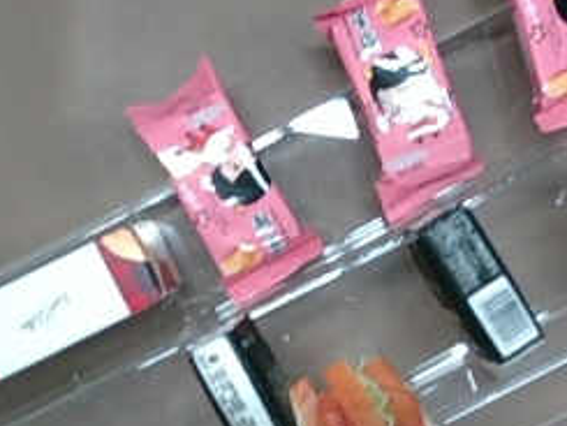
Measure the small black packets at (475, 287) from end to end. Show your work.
Real size ≈ 7.3 cm
Endpoints: (433, 219), (517, 355)
Size in pixels = sqrt((517 - 433)^2 + (355 - 219)^2) = 160 px
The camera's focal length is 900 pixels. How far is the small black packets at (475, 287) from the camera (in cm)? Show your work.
Depth = focal length * real size / size in pixels = 900 * 7.3 / 160 = 41.1 cm
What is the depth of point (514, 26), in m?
0.53
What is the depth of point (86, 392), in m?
0.55
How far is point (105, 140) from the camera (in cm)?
53.5
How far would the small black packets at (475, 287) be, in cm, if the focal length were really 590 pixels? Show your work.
Depth = focal length * real size / size in pixels = 590 * 7.3 / 160 = 26.9 cm
